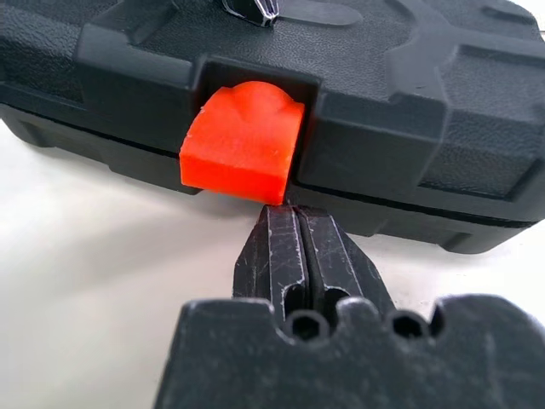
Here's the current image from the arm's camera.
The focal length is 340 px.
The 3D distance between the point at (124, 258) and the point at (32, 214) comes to 4.3 centimeters.
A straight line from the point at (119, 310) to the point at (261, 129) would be 7.7 centimeters long.
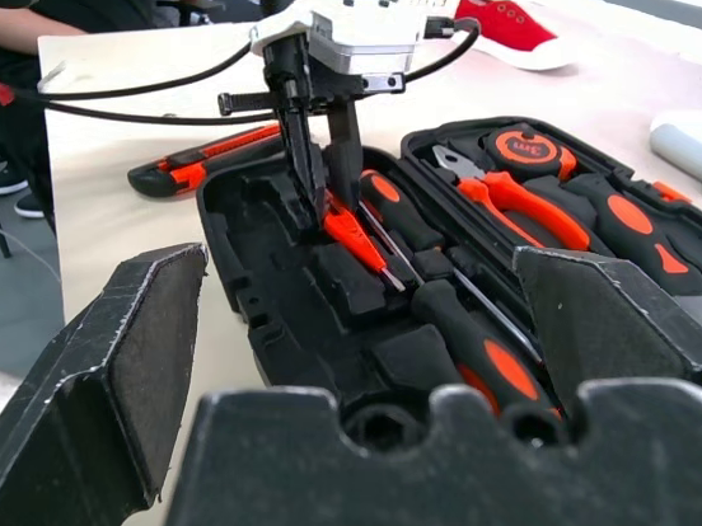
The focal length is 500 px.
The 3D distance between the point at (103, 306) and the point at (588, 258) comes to 7.2 centimeters.
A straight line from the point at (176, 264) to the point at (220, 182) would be 24.4 centimeters long.
